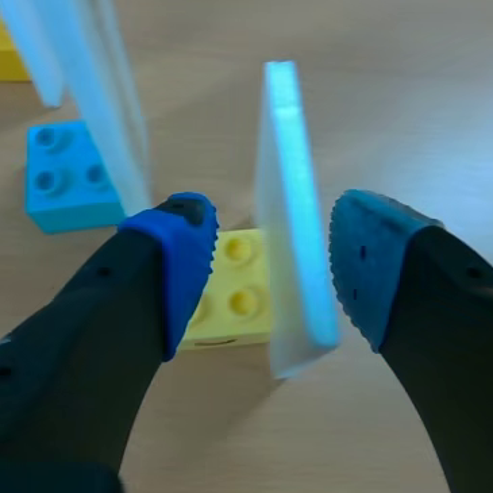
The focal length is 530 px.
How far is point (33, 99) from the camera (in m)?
0.201
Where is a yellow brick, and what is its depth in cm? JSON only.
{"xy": [234, 291], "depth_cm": 15.3}
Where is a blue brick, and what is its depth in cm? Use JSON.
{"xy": [64, 174], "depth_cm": 16.5}
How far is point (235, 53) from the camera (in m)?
0.210
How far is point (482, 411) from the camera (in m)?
0.086
